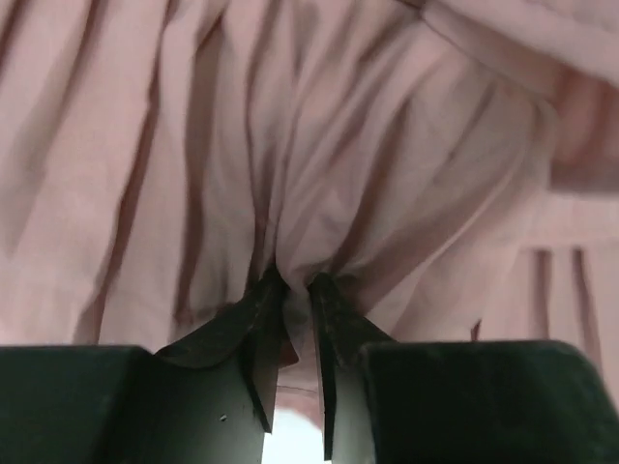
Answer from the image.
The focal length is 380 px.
How far is the surface at (x=148, y=147) from where the picture was taken?
Options: 0.558 m | 1.171 m | 0.127 m | 0.266 m
Answer: 0.127 m
Tell me the distance between the surface at (x=543, y=134) and the surface at (x=397, y=26).
Options: 0.057 m | 0.404 m | 0.210 m | 0.110 m
Answer: 0.057 m
Please determine how far apart the surface at (x=126, y=67) and the surface at (x=73, y=117) are.
Options: 0.025 m | 0.044 m
Answer: 0.025 m
